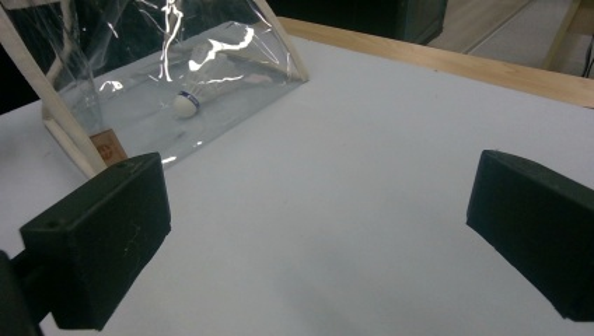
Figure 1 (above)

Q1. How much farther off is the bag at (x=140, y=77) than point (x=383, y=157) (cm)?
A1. roughly 16.1 centimetres

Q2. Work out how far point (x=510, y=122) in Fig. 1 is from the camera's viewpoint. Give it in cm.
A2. roughly 27.7 centimetres

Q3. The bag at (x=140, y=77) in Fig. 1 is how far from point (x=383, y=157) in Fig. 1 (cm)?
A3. roughly 35.5 centimetres

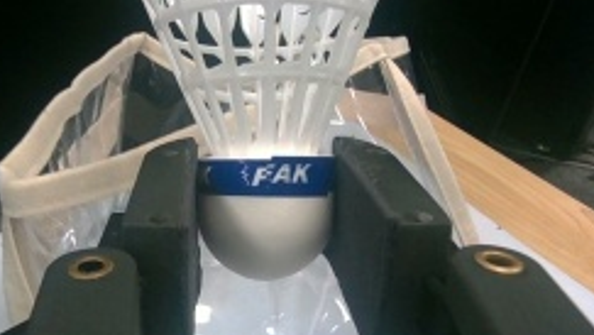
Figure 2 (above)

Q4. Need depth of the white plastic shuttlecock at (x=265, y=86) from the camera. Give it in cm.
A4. roughly 9.8 centimetres

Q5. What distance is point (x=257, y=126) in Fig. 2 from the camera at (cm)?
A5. roughly 10.2 centimetres

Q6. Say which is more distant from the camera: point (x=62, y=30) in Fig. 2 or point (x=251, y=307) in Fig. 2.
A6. point (x=62, y=30) in Fig. 2

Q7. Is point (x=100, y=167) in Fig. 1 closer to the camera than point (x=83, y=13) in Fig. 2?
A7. yes

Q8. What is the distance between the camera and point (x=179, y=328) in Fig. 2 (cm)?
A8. roughly 7.8 centimetres

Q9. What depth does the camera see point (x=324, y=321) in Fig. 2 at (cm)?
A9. roughly 35.4 centimetres

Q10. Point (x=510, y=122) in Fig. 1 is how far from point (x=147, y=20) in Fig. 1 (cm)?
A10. roughly 43.8 centimetres

